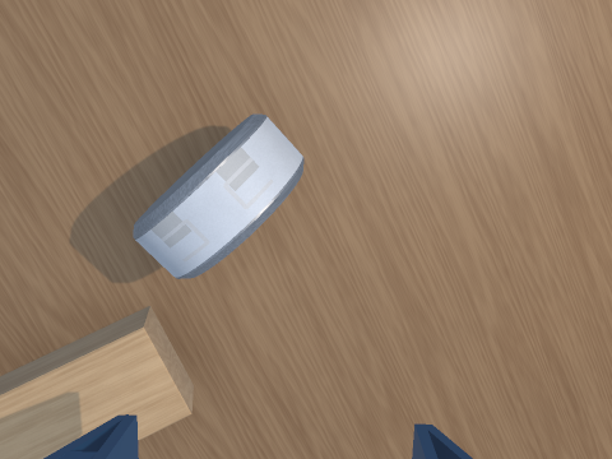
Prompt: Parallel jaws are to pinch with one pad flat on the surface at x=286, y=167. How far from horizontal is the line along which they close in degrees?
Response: 41 deg

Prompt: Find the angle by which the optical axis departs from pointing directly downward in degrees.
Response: 13 deg

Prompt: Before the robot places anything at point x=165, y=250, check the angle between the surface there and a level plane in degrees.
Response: 50 deg

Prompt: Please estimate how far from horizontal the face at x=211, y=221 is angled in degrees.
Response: 9 deg

